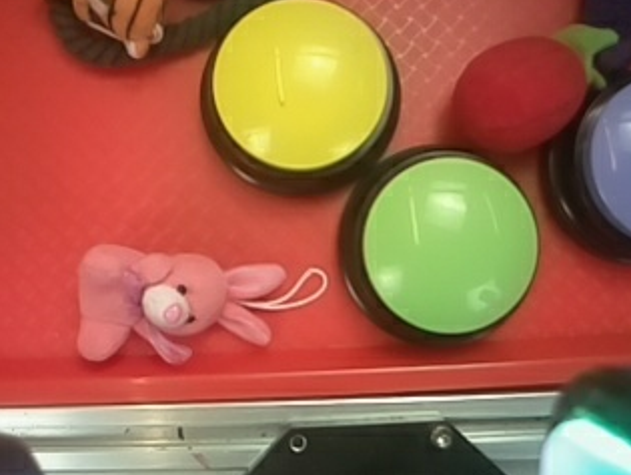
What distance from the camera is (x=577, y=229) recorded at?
286 millimetres

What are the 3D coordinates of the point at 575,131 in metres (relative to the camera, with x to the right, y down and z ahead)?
(0.110, -0.045, 0.278)

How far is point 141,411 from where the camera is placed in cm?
28.1

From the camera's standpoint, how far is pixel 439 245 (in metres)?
0.27

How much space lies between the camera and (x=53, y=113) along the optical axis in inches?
11.64

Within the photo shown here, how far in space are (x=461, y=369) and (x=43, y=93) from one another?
0.22m

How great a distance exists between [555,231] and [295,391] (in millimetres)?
137

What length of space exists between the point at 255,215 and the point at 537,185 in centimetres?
12.8

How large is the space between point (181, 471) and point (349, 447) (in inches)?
3.02

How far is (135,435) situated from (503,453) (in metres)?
0.16

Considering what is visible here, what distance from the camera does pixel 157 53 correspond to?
289 millimetres

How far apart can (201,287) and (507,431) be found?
144 mm

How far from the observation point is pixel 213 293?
0.896 feet

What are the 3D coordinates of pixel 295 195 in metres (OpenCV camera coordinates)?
(-0.009, -0.019, 0.295)

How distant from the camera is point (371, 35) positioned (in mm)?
267

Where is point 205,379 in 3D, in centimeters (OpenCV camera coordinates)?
(-4.6, 5.9, 27.6)

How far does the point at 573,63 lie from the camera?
0.868 feet

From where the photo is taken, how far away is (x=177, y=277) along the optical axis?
0.27 meters
